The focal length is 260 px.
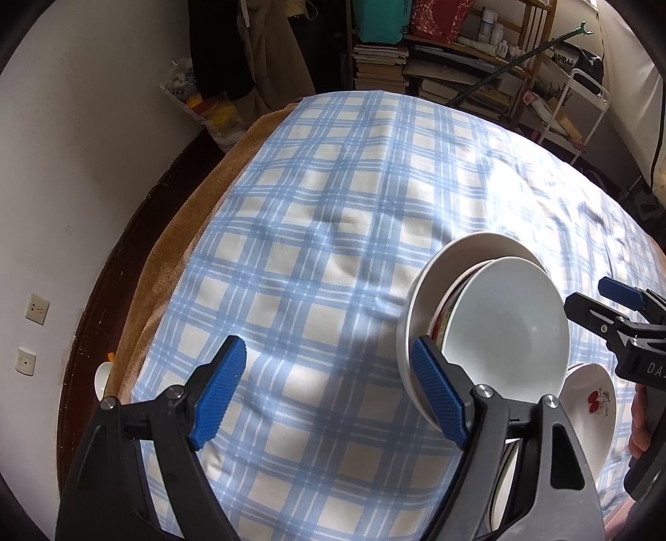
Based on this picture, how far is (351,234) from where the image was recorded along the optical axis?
0.23 meters

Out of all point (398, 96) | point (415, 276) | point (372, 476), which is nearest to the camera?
point (372, 476)

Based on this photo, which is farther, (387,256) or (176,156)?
(176,156)

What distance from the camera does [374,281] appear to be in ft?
0.68

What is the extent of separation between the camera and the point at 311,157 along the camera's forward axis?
0.952 feet

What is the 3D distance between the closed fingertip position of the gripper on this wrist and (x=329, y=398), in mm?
71

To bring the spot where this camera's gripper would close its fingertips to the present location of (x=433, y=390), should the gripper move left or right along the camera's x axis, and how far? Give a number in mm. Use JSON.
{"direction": "right", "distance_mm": 40}

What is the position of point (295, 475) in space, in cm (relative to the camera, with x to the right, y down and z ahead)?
(-2.6, 15.5, 14.8)

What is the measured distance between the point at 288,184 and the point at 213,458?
0.28m

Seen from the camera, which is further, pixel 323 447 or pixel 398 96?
pixel 398 96

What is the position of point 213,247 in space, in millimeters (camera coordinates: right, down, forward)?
(-119, -25, 246)

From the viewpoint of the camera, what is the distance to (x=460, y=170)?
259mm

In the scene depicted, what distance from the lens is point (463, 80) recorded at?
645 millimetres

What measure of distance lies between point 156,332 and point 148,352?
0.076 ft

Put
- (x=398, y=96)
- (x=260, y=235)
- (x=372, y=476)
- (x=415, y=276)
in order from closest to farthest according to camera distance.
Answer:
(x=372, y=476)
(x=415, y=276)
(x=260, y=235)
(x=398, y=96)

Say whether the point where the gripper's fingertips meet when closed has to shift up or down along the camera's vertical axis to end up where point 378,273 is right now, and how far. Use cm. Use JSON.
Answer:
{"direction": "up", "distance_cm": 3.3}

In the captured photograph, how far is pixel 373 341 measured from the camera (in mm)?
187

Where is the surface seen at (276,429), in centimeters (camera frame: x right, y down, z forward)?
(-4.0, 11.8, 16.3)

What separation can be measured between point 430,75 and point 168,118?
986 mm

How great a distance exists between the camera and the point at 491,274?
0.431 feet

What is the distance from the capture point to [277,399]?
0.17 meters

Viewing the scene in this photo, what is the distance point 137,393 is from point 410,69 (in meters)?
1.10

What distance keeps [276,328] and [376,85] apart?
95.6cm

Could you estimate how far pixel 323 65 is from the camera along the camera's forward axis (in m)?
0.75

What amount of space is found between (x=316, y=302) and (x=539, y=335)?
0.17m

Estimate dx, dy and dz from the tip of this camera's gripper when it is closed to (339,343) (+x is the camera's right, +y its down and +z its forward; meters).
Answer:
(0.008, 0.020, 0.059)
